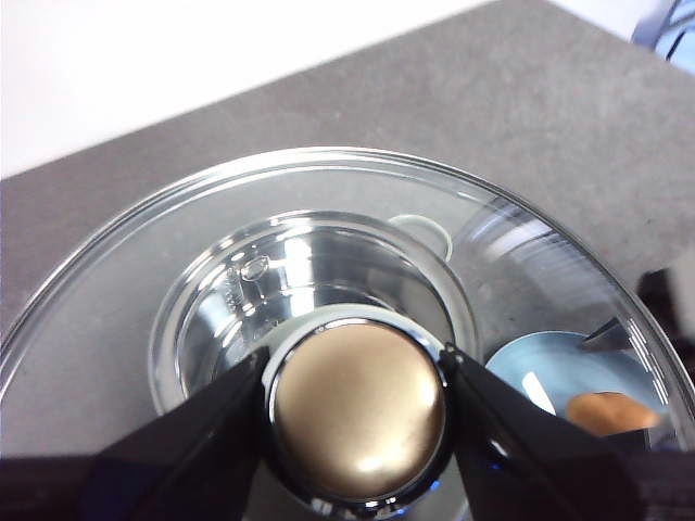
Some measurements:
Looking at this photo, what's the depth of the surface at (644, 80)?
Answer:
Around 826mm.
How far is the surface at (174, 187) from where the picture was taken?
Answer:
Around 215mm.
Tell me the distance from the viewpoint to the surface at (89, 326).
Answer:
Around 516mm.
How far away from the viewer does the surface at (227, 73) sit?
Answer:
Around 750mm.
